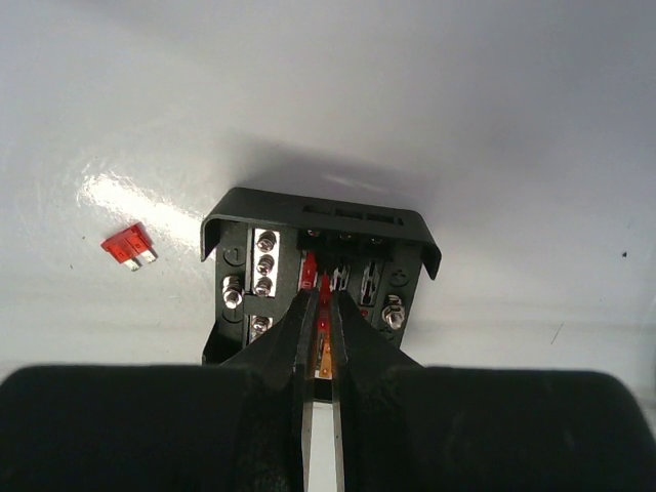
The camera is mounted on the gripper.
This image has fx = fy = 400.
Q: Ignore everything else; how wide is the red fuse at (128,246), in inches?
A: 0.7
